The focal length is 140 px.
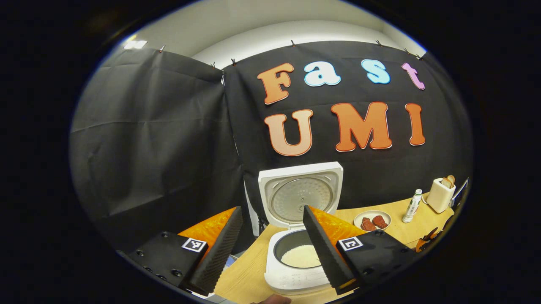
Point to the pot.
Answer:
(301, 256)

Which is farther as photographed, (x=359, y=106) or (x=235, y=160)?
(x=235, y=160)

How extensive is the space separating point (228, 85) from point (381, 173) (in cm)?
137.5

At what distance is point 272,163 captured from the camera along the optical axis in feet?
3.167

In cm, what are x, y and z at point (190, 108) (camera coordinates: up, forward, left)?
(31.9, 68.4, 49.9)

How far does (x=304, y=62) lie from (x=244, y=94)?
0.550 m

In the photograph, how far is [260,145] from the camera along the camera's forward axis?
994 mm

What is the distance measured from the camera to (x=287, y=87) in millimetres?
800

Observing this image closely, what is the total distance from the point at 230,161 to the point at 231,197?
299 millimetres

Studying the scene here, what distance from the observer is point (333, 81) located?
2.155 feet

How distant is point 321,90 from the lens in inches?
27.77

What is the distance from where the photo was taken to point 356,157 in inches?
26.74

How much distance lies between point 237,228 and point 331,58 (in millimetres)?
1052

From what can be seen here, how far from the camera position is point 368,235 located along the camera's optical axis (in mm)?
57

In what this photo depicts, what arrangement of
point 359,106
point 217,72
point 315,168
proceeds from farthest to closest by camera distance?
point 217,72 > point 359,106 > point 315,168

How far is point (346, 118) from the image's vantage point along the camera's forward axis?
66.5cm

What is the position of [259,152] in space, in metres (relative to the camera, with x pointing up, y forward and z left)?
(0.012, 1.000, 0.087)

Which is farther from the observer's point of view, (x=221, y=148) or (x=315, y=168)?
(x=221, y=148)
